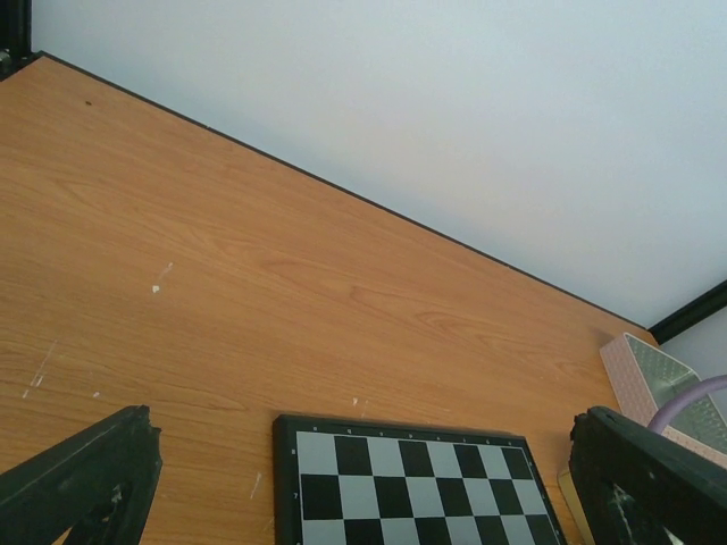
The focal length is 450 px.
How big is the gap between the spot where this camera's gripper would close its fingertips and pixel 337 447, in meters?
0.28

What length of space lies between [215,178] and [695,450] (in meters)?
0.71

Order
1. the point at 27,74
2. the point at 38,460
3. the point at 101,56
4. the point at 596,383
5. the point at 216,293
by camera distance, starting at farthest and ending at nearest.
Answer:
the point at 596,383, the point at 101,56, the point at 27,74, the point at 216,293, the point at 38,460

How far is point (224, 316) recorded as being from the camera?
1.328 feet

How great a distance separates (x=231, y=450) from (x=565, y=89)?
0.59m

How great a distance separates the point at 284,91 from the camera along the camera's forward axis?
0.59 meters

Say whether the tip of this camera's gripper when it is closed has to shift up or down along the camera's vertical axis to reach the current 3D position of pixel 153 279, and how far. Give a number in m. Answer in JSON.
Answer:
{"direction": "up", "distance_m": 0.029}

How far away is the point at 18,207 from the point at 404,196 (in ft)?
1.64

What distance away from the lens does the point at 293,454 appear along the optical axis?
0.33 metres

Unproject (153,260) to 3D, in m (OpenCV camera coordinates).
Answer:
(-0.190, -0.012, 0.407)

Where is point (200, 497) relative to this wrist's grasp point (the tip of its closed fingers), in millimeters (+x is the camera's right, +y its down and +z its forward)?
(-109, 117, 203)

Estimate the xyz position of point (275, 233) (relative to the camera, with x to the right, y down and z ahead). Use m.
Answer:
(-0.098, -0.047, 0.517)

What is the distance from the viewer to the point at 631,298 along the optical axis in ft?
2.88

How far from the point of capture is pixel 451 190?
0.70 m

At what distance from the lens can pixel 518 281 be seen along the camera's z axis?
0.75 metres

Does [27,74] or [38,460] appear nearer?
[38,460]

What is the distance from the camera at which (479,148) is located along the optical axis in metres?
0.65

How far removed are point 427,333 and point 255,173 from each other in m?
0.30

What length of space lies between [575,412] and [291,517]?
1.411ft

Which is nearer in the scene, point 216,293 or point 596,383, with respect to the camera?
point 216,293

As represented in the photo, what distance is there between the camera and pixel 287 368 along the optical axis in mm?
402

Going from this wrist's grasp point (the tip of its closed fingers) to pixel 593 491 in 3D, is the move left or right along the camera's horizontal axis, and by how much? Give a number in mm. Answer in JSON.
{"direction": "right", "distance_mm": 44}

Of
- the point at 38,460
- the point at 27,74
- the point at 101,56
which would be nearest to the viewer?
the point at 38,460

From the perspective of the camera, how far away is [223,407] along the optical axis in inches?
13.72

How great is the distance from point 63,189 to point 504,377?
52.2 centimetres

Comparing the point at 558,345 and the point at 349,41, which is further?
the point at 558,345

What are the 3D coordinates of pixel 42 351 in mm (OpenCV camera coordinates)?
(-223, 54, 308)
